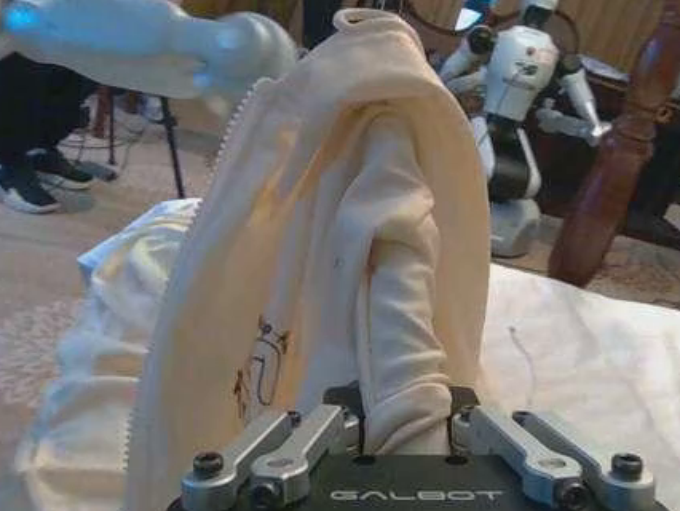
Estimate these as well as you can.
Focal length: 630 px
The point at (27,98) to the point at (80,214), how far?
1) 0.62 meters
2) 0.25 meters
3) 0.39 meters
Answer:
3)
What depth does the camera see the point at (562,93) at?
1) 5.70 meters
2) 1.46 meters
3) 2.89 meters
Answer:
3)
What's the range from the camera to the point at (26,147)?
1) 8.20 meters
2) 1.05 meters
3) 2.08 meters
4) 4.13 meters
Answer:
3)
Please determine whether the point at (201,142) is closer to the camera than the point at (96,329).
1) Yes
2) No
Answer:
2)
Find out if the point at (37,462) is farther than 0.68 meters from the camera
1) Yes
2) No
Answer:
2)
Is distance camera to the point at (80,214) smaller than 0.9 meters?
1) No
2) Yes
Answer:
1)
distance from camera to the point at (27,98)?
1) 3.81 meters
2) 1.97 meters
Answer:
2)
